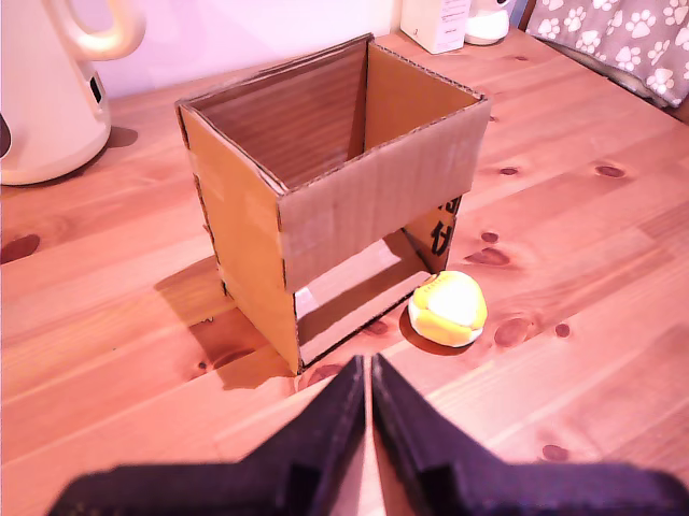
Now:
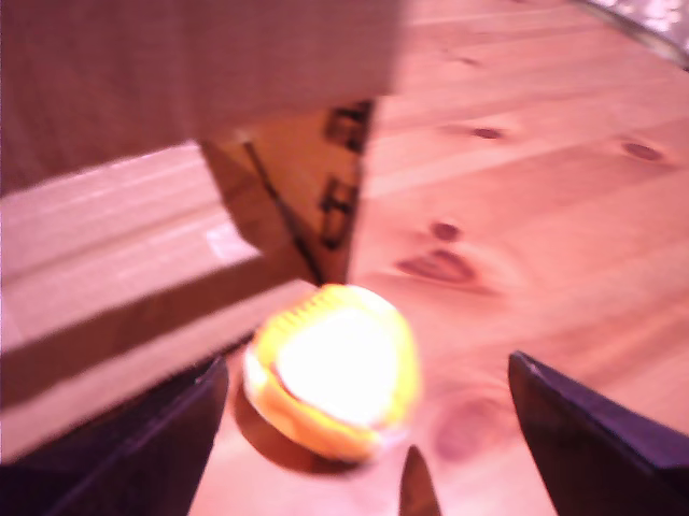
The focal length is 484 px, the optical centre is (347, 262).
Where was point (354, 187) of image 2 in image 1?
[451, 227]
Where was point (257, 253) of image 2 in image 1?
[399, 259]
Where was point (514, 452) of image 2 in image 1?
[534, 340]
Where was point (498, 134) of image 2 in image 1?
[516, 171]
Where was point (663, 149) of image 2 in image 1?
[624, 167]
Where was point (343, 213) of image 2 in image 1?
[444, 238]
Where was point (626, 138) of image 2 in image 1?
[599, 162]
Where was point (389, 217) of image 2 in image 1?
[457, 232]
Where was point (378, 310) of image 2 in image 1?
[466, 279]
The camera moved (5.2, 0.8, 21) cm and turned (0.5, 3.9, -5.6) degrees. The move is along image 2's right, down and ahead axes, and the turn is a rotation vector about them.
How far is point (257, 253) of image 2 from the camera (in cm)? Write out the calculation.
Match in image 1: (399, 259)
Lens distortion: small
Corrected for the turn = (399, 259) rotated by (-0.5, -3.9, 5.6) degrees = (366, 267)
Shift in x = 366 - 257 = 109 px
Pixels from centre = 366 - 347 = 19 px
Depth = (focal length * move right - pixels from centre * move ahead) / shift = (484 * 5.2 - 19 * 21) / 109 = (2516.8 - 399) / 109 = 2117.8 / 109 = 19.4 cm
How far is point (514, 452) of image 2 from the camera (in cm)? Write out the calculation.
Match in image 1: (534, 340)
Lens distortion: small
Corrected for the turn = (534, 340) rotated by (-0.5, -3.9, 5.6) degrees = (489, 358)
Shift in y = 358 - 452 = -94 px
Pixels from centre = 358 - 262 = 96 px
Depth = (focal length * move down - pixels from centre * move ahead) / shift = (484 * 0.8 - 96 * 21) / (-94) = (387.2 - 2016) / (-94) = -1628.8 / (-94) = 17.3 cm
